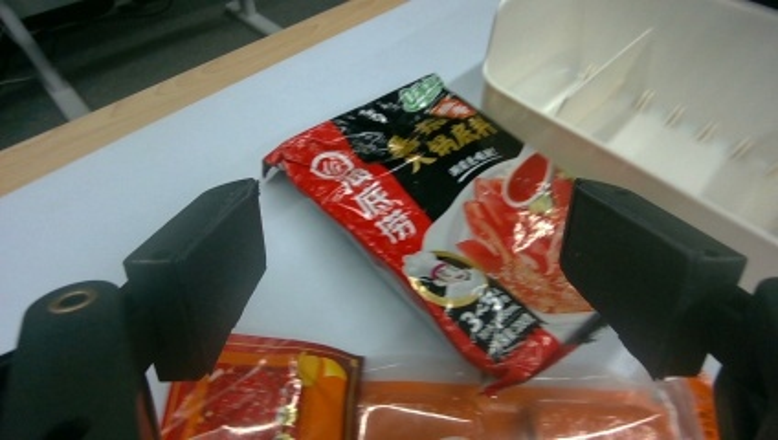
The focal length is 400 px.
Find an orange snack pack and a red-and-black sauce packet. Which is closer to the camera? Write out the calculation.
Orange snack pack: pixel (512, 417), depth ≈ 17.7 cm
Red-and-black sauce packet: pixel (441, 220), depth ≈ 22.1 cm
Comparison: 17.7 < 22.1
Answer: orange snack pack
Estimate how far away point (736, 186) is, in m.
0.282
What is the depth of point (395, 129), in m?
0.267
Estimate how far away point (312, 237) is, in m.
0.246
